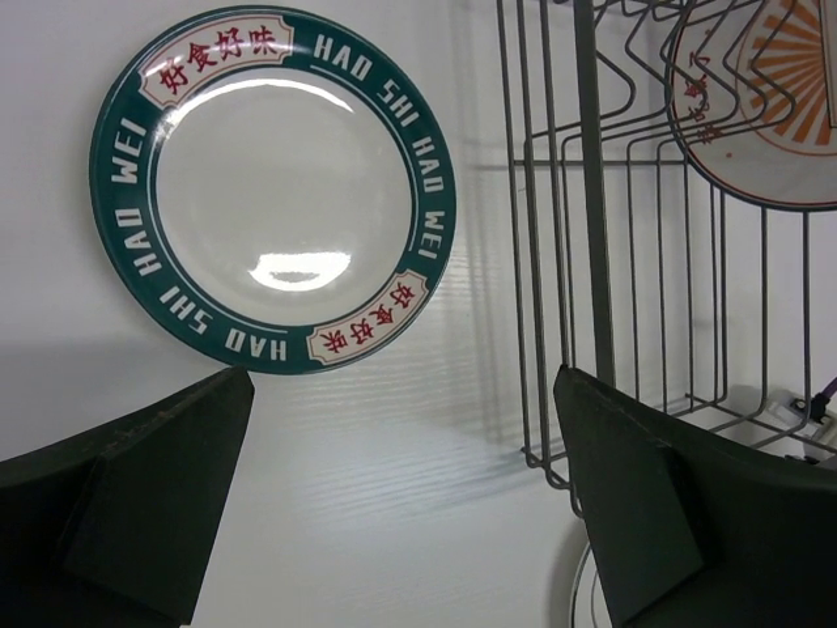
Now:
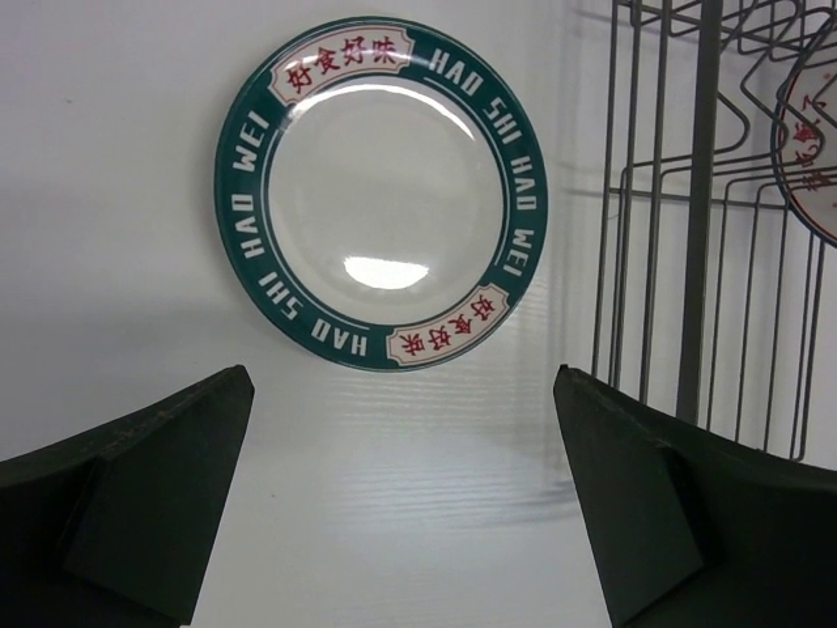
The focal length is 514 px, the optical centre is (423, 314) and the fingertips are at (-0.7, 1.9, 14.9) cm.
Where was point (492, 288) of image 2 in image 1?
[409, 274]
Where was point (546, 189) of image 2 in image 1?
[450, 168]
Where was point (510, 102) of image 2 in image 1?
[403, 83]
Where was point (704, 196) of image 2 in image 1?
[596, 162]
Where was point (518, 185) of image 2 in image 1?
[423, 167]
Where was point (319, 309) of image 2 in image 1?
[230, 319]
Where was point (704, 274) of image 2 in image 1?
[605, 240]
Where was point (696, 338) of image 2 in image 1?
[604, 301]
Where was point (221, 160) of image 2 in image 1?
[97, 174]
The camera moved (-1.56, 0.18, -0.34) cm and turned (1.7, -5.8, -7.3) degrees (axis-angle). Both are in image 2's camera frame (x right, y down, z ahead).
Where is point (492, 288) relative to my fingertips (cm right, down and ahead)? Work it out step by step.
In image 1: (409, 274)
Lens distortion: small
Corrected for the turn = (409, 274) rotated by (-1.7, 5.8, 7.3) degrees = (465, 291)
Shift in x = 465 − 492 = -27 px
Pixels from centre = 465 − 423 = 42 px
Depth = (focal length × move right − pixels from centre × move ahead) / shift = (514 × (-1.56) − 42 × (-0.34)) / (-27) = (-801.84 − (-14.28)) / (-27) = -787.56 / (-27) = 29.2 cm
Right of the camera = (x − centre x) × depth / focal length = (492 − 423) × 29.2 / 514 = 3.9 cm
Down from the camera = (y − centre y) × depth / focal length = (288 − 314) × 29.2 / 514 = -1.5 cm
From the fingertips = (right, down, depth) − fingertips = (3.9, -1.5, 29.2) − (-0.7, 1.9, 14.9) = (4.6, -3.4, 14.3) cm
Is that point where the fingertips would close? no
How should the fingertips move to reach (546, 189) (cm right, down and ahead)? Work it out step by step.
In image 1: (450, 168)
Lens distortion: small
Corrected for the turn = (450, 168) rotated by (-1.7, 5.8, 7.3) degrees = (520, 191)
Shift in x = 520 − 546 = -26 px
Pixels from centre = 520 − 423 = 97 px
Depth = (focal length × move right − pixels from centre × move ahead) / shift = (514 × (-1.56) − 97 × (-0.34)) / (-26) = (-801.84 − (-32.98)) / (-26) = -768.86 / (-26) = 29.6 cm
Right of the camera = (x − centre x) × depth / focal length = (546 − 423) × 29.6 / 514 = 7.1 cm
Down from the camera = (y − centre y) × depth / focal length = (189 − 314) × 29.6 / 514 = -7.2 cm
From the fingertips = (right, down, depth) − fingertips = (7.1, -7.2, 29.6) − (-0.7, 1.9, 14.9) = (7.8, -9.1, 14.7) cm
Is that point where the fingertips would close? no
